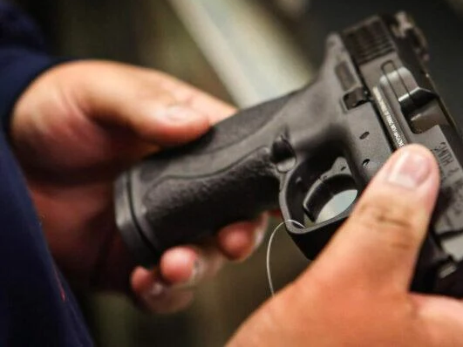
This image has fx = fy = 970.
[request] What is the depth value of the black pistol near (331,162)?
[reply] 415 mm.
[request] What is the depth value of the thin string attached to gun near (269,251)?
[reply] 465 mm.
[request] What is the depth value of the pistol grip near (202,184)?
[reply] 428 mm.
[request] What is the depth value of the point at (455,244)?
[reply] 341 mm.
